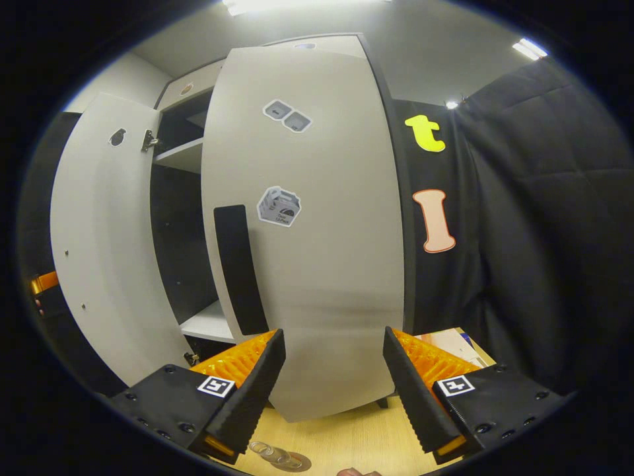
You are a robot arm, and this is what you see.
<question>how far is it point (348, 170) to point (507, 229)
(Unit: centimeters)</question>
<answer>83</answer>
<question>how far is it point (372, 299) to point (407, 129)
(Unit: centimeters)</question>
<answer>100</answer>
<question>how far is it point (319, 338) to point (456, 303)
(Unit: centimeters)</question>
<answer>89</answer>
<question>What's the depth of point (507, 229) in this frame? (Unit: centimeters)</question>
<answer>61</answer>
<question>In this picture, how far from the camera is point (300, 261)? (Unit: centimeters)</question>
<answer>28</answer>
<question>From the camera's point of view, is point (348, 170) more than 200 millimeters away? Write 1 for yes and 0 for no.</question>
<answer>1</answer>
